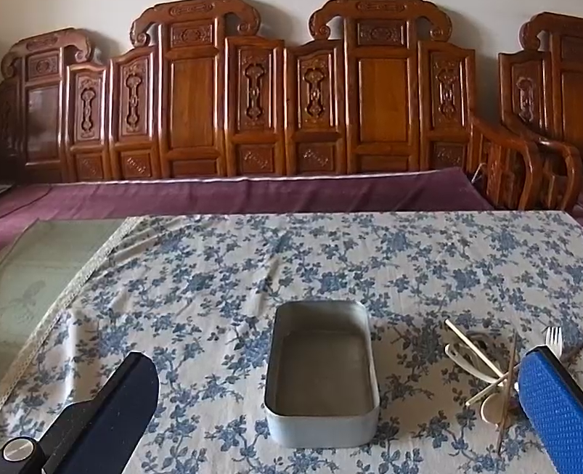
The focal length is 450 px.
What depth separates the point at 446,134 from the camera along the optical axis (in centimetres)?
152.6

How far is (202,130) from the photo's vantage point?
63.54 inches

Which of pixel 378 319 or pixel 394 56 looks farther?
pixel 394 56

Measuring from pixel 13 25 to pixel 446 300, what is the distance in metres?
2.071

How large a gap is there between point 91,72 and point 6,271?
109.8 cm

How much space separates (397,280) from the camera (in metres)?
0.736

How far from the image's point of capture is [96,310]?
0.688 metres

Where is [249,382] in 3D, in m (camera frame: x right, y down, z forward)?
(-0.056, 0.184, 0.543)

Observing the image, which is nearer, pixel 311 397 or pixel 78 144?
pixel 311 397

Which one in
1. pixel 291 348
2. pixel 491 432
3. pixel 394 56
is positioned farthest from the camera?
pixel 394 56

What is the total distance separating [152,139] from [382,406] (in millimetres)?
1431

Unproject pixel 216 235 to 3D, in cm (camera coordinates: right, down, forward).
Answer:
(-15.7, -0.3, 92.7)

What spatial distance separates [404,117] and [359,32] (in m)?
0.355

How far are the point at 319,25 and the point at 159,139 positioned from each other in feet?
2.409

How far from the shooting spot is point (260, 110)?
1.577 metres

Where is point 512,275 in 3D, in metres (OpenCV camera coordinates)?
(0.388, 0.070, 0.717)

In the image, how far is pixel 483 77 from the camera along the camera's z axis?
1516 millimetres

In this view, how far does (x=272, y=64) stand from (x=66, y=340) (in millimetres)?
1236

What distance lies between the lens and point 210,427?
0.476m

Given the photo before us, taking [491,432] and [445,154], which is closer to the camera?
[491,432]

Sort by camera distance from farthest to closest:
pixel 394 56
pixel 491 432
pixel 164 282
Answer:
pixel 394 56
pixel 164 282
pixel 491 432

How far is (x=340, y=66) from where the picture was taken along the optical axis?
4.964 ft

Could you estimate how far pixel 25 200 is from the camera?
1512 millimetres
